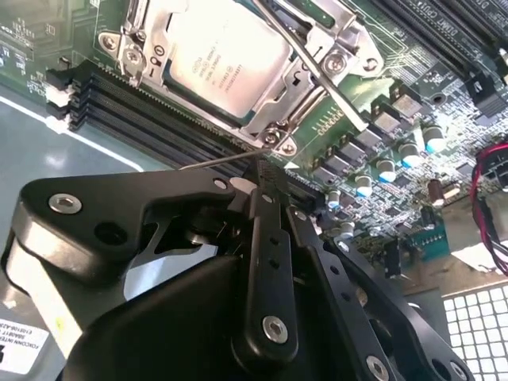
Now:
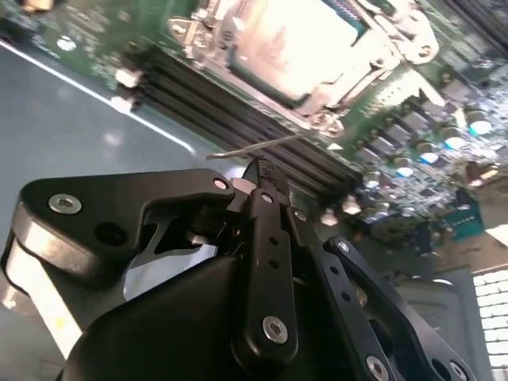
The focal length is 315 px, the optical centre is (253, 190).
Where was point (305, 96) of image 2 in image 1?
[250, 114]
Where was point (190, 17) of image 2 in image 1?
[120, 31]
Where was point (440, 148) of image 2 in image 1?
[400, 166]
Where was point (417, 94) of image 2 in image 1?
[369, 110]
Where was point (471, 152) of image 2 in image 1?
[432, 170]
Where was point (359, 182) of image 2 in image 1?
[320, 201]
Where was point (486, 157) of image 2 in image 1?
[448, 175]
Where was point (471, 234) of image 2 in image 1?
[440, 255]
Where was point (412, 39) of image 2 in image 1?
[355, 52]
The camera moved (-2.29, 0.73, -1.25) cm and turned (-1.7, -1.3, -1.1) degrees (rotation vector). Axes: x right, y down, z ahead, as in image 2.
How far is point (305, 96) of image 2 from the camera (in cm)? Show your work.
Same point in image 1: (250, 114)
Lens distortion: small
Corrected for the turn = (250, 114) rotated by (1.7, 1.3, 1.1) degrees = (259, 104)
Disparity in x = 259 - 305 = -46 px
Pixels from centre = 259 - 253 = 6 px
Depth = (focal length * move right - pixels from centre * move ahead) / disparity = (315 * (-2.29) - 6 * (-1.25)) / (-46) = (-721.35 - (-7.5)) / (-46) = -713.85 / (-46) = 15.5 cm
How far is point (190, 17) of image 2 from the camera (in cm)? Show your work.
Same point in image 1: (120, 31)
Lens distortion: small
Corrected for the turn = (120, 31) rotated by (1.7, 1.3, 1.1) degrees = (130, 18)
Disparity in x = 130 - 190 = -60 px
Pixels from centre = 130 - 253 = -123 px
Depth = (focal length * move right - pixels from centre * move ahead) / disparity = (315 * (-2.29) - (-123) * (-1.25)) / (-60) = (-721.35 - 153.75) / (-60) = -875.1 / (-60) = 14.6 cm
